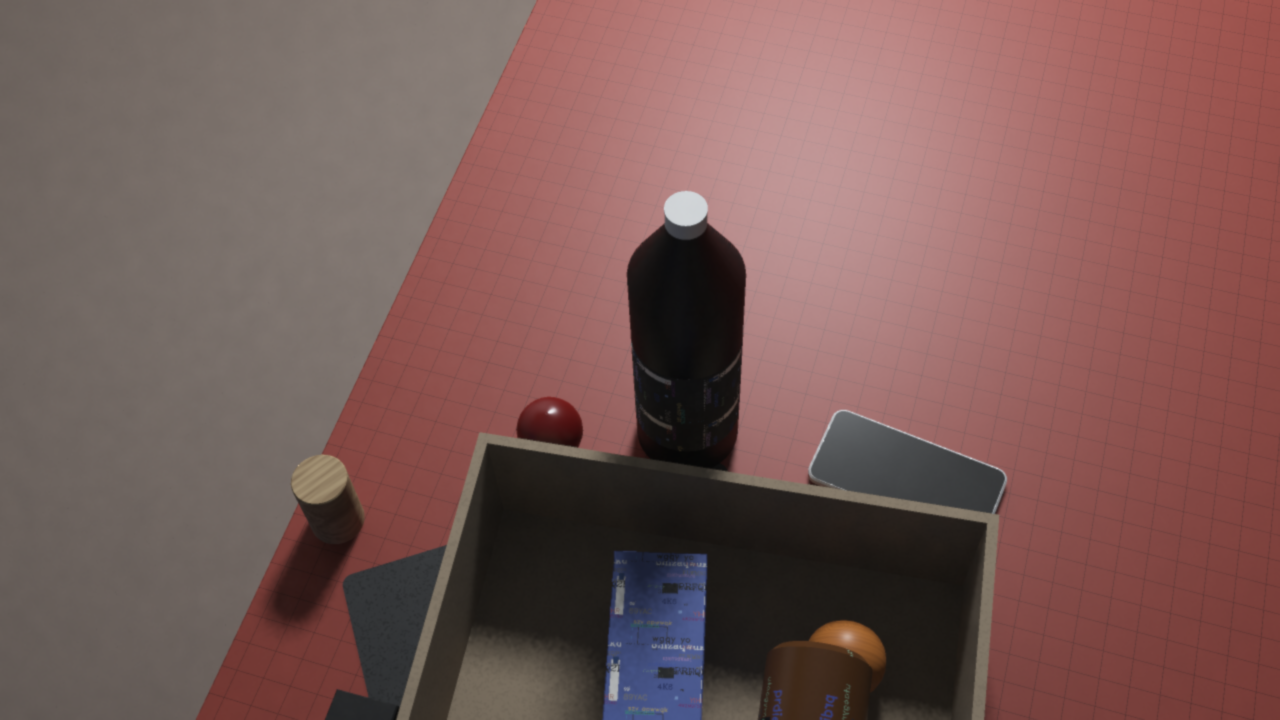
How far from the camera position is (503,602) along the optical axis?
1190 mm

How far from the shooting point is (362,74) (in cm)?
274.6

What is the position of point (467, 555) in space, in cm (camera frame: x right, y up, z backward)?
(-13.3, -15.0, -112.6)

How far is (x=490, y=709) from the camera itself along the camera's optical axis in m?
1.144

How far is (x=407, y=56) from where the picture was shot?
2767 mm

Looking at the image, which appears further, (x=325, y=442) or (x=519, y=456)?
(x=325, y=442)

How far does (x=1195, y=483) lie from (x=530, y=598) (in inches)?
22.22

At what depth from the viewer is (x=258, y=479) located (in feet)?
7.547

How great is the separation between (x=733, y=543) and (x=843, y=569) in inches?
3.62

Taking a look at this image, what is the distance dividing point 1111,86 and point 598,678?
0.791 m

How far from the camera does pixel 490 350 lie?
52.07 inches

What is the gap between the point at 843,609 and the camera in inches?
46.38

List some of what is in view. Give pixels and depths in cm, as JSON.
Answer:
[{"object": "cylinder", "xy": [328, 499], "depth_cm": 116.4}, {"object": "bottle", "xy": [687, 336], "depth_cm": 106.6}]

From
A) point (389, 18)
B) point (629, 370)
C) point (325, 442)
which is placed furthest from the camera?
point (389, 18)

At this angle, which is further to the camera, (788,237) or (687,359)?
(788,237)

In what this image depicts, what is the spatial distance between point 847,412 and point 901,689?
0.811 ft

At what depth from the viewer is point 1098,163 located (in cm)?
141.4

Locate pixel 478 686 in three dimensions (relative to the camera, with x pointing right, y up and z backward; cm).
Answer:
(-12.7, -25.7, -115.4)
